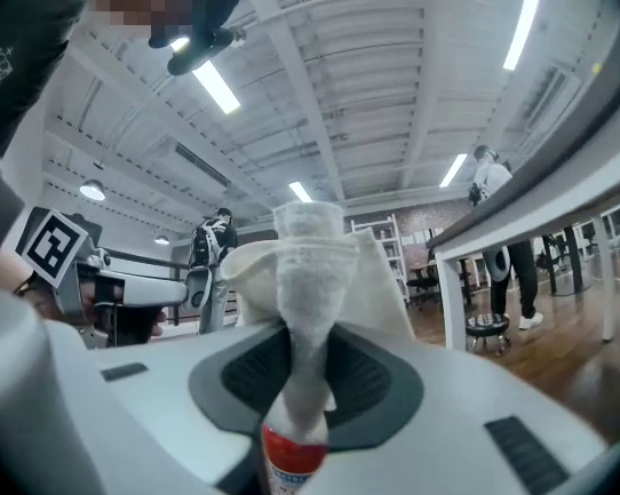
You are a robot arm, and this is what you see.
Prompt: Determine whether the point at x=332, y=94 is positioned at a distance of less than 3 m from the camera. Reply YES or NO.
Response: YES.

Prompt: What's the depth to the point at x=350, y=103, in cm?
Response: 199.1 cm.

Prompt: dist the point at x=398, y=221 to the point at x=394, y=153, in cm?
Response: 189.3 cm.

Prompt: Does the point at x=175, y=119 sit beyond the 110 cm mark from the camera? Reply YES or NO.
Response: YES.

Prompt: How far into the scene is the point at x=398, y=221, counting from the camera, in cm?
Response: 435.8 cm.

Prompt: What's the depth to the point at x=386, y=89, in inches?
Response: 68.0 in.

